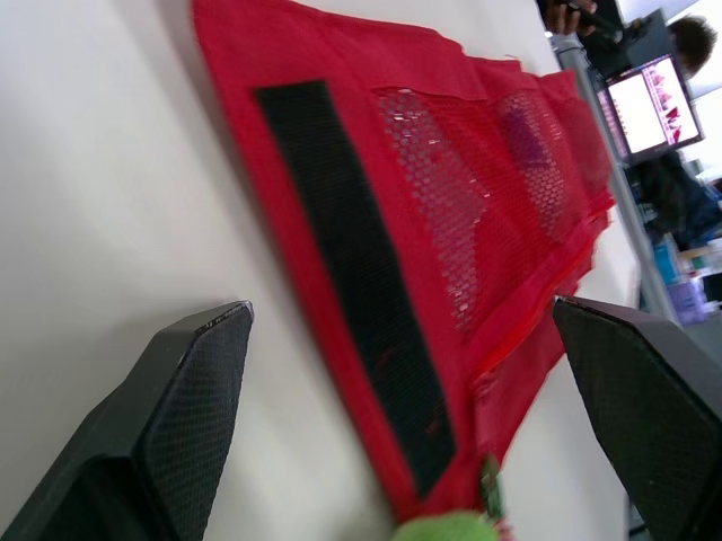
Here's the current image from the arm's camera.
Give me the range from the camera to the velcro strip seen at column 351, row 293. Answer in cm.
I'd say 11.3 centimeters.
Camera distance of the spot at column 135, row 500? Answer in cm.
Estimated at 5.8 centimeters.
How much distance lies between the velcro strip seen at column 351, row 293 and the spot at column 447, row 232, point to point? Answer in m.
Just about 0.056 meters.
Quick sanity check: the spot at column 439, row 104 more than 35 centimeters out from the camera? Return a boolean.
False
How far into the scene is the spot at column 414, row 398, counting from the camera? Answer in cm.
12.3 centimeters or so.
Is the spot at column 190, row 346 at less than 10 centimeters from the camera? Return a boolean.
True
